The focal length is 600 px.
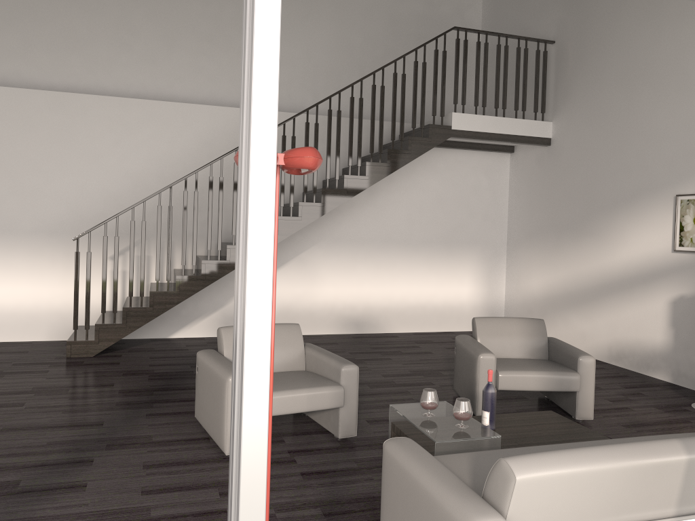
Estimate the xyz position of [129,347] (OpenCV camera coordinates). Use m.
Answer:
(-2.54, 1.29, 7.01)

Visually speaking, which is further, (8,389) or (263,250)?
(8,389)

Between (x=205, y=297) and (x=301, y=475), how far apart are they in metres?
4.56

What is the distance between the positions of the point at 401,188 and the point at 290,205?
2.09 m

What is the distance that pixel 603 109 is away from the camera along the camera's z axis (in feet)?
23.6

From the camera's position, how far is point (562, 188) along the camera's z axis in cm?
789

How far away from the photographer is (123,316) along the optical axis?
6559 millimetres

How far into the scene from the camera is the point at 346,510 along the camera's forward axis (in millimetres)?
3143

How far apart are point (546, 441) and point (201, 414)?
90.8 inches

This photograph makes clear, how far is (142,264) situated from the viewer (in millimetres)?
6611

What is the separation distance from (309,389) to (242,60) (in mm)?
2965

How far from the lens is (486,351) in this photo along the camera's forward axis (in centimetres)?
473

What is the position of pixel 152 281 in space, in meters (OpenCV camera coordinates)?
(-2.46, 0.56, 7.59)

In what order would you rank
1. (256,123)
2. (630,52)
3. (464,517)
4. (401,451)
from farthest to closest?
(630,52)
(401,451)
(464,517)
(256,123)

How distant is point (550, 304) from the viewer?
806 centimetres

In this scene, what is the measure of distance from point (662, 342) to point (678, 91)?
8.52 feet

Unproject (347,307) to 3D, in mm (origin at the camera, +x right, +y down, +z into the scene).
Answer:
(5, 982, 8381)

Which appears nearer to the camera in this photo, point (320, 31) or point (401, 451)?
point (401, 451)

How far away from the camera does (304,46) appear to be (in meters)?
9.12

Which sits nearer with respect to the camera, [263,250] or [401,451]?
[263,250]

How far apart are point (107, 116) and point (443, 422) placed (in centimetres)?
580

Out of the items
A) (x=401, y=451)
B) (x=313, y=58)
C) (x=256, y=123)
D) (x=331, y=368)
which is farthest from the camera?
(x=313, y=58)

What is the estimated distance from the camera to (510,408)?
5.07 meters
